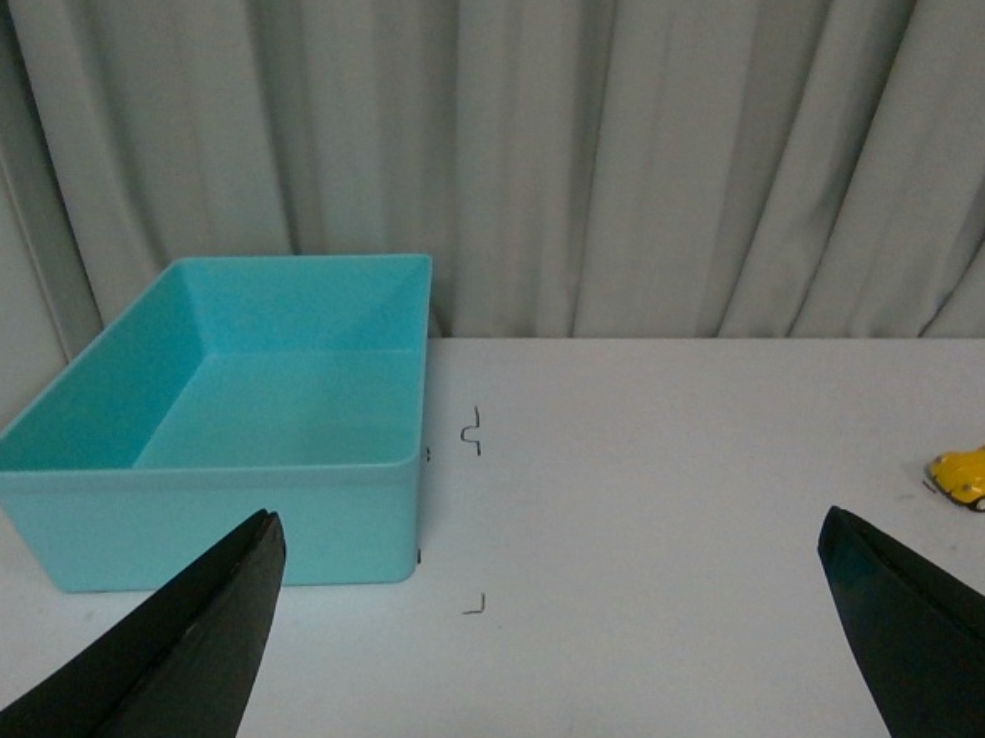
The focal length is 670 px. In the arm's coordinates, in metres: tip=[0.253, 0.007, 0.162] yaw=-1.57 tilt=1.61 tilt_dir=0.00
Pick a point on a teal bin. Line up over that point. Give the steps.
Teal bin: pixel (201, 525)
Where the gripper would land: below the image
Offset right in the image ≈ -0.165 m
Offset up in the image ≈ 0.220 m
Image right, in the arm's axes = (cos(yaw), sin(yaw)) = (cos(-1.57), sin(-1.57)) = (0.001, -1.000)
Image up, in the arm's axes = (-sin(yaw), cos(yaw)) = (1.000, 0.001)
Move = offset right × image right + offset up × image up = -0.165 × (0.001, -1.000) + 0.220 × (1.000, 0.001) = (0.220, 0.165) m
Target = tip + move = (0.253, 0.007) + (0.220, 0.165) = (0.473, 0.172) m
Distance to move = √(0.220² + 0.165²) = 0.275 m
Lined up before the move (within 0.02 m)? 0.275 ≥ 0.02, so no
